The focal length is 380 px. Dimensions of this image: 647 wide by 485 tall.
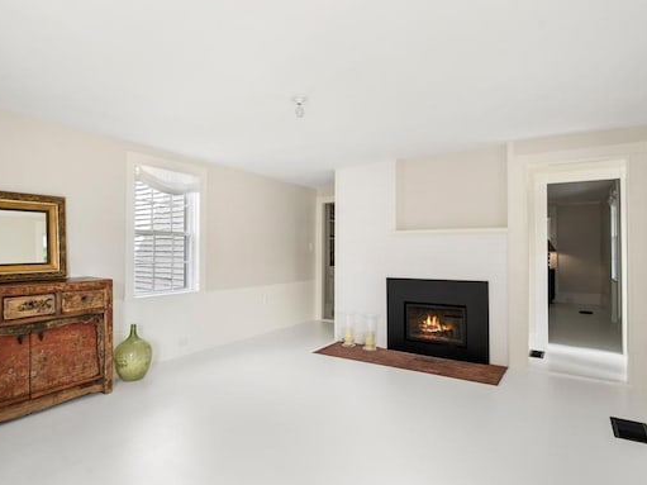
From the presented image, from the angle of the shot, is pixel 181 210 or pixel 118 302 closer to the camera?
pixel 118 302

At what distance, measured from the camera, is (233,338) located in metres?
5.06

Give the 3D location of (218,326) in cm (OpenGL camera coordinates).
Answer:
(-135, -107, -484)

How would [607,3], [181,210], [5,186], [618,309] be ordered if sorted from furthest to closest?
[618,309] → [181,210] → [5,186] → [607,3]

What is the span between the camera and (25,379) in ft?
8.82

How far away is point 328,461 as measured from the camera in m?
2.22

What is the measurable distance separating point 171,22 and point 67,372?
271 centimetres

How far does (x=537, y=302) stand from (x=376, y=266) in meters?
2.06

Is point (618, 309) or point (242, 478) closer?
point (242, 478)

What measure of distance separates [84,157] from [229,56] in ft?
7.12

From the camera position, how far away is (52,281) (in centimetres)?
306

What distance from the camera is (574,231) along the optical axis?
31.9 feet

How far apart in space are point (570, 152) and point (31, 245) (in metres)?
4.97

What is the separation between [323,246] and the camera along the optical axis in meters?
6.73

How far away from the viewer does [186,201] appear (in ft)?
15.0

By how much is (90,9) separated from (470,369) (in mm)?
4179

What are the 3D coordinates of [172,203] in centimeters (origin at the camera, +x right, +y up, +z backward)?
(-177, 46, -440)

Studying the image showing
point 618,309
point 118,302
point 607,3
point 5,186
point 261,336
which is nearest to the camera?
point 607,3

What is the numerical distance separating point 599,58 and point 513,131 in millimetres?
1431

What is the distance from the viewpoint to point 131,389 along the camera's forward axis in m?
3.27

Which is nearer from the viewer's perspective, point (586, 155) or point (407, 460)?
point (407, 460)

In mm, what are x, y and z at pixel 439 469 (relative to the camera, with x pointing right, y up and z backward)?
(646, -1264, -2176)

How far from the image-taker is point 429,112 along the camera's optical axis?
10.3ft
